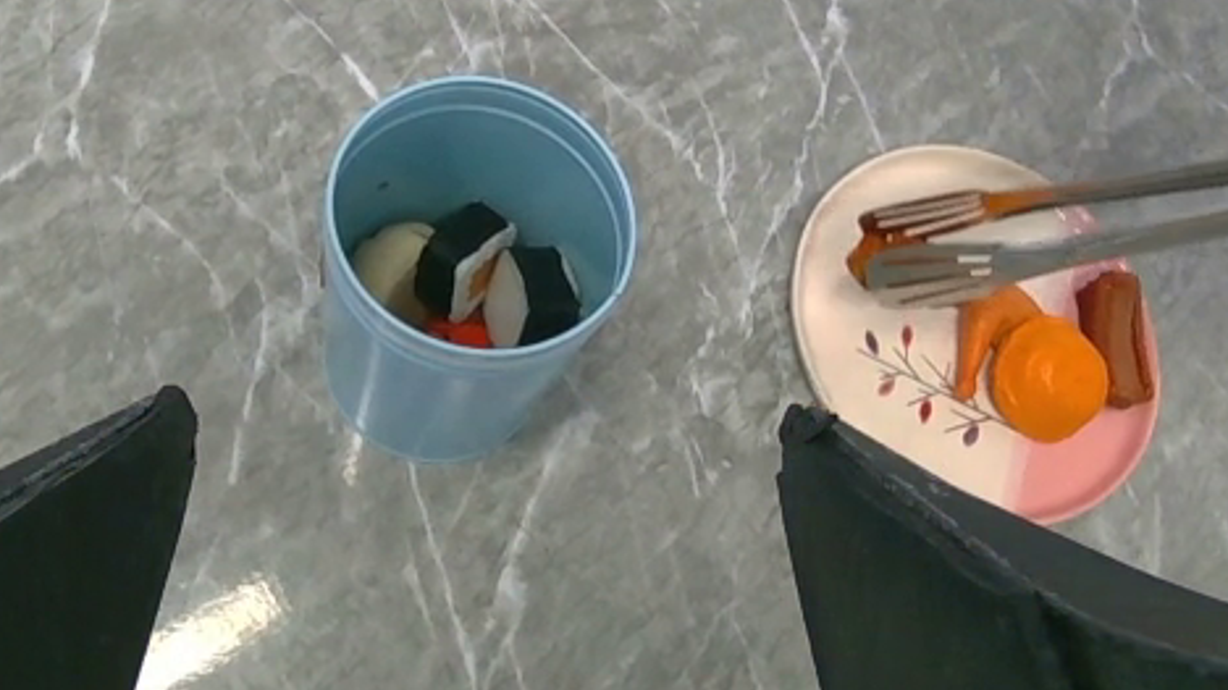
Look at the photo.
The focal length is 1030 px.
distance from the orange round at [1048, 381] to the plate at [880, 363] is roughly 8 cm
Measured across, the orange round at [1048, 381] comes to 6 cm.
